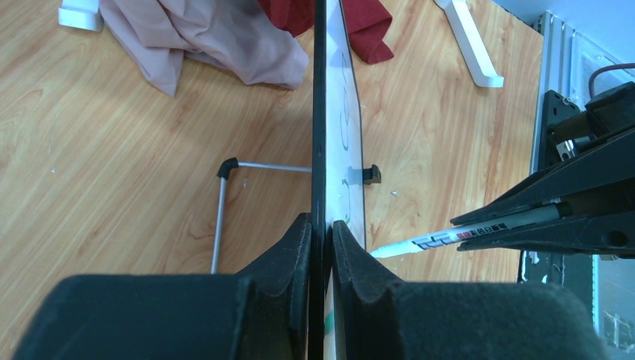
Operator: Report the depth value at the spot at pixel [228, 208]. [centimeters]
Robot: Measured from the camera, the spot at pixel [228, 208] is 31.6 centimeters away.
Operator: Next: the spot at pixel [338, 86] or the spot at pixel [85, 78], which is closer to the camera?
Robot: Between the spot at pixel [338, 86] and the spot at pixel [85, 78], the one that comes first in depth is the spot at pixel [338, 86].
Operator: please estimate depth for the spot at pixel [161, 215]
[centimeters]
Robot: The camera sees the spot at pixel [161, 215] at a depth of 29.4 centimeters.
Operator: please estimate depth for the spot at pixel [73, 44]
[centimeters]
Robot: The distance from the camera to the spot at pixel [73, 44] is 31.5 centimeters.
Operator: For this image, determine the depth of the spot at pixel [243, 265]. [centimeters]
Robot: The spot at pixel [243, 265] is at a depth of 30.5 centimeters.
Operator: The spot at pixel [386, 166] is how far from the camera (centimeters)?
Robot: The depth of the spot at pixel [386, 166] is 39.4 centimeters.
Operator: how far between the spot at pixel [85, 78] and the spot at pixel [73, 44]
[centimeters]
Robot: Between the spot at pixel [85, 78] and the spot at pixel [73, 44], the distance is 3.9 centimeters.
